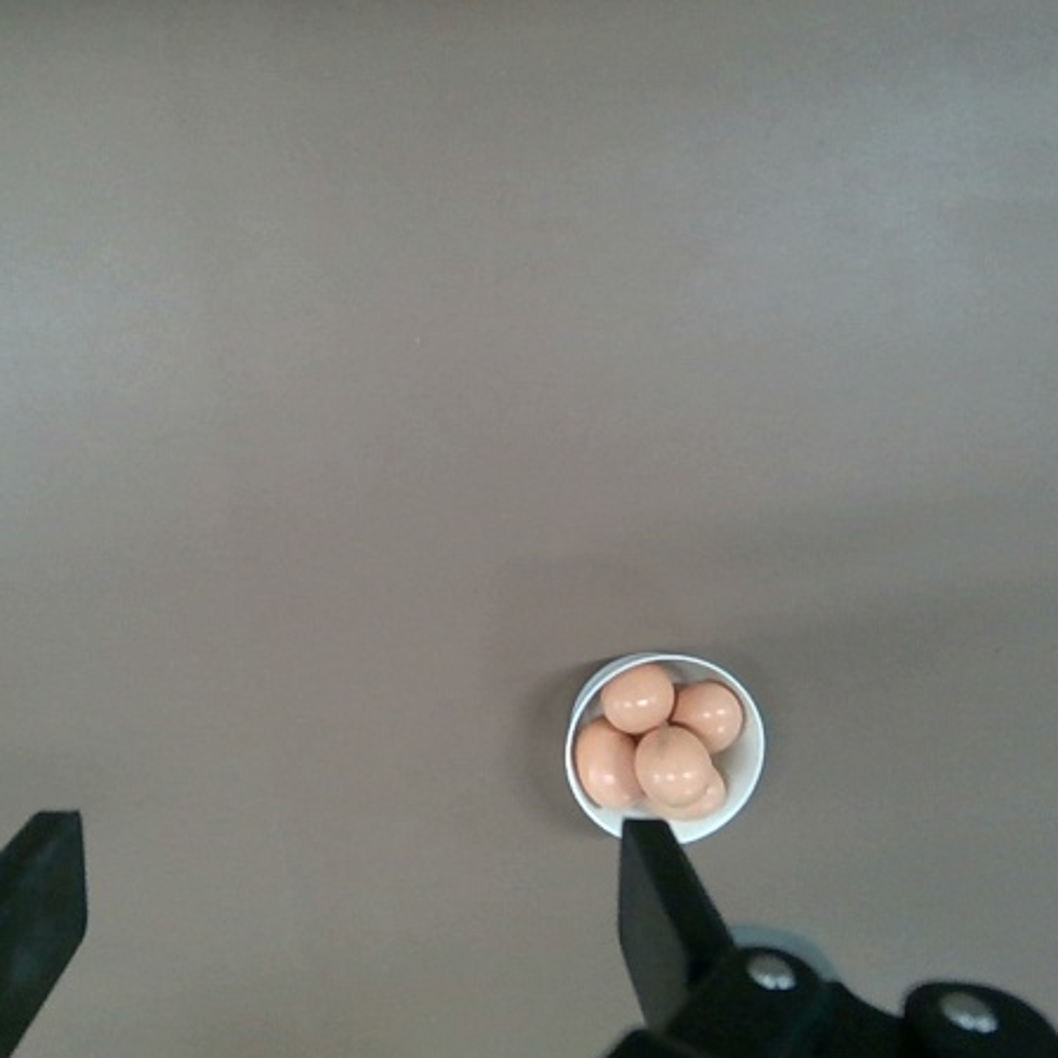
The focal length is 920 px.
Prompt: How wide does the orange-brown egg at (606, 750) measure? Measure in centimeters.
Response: Around 3.4 centimeters, I'd say.

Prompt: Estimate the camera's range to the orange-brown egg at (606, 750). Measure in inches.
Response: Close to 21.0 inches.

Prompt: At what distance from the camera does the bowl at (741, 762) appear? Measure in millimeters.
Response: Looks like 536 millimeters.

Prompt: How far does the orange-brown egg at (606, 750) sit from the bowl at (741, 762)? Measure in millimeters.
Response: Looks like 81 millimeters.

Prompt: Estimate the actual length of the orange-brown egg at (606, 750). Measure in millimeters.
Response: About 51 millimeters, I think.

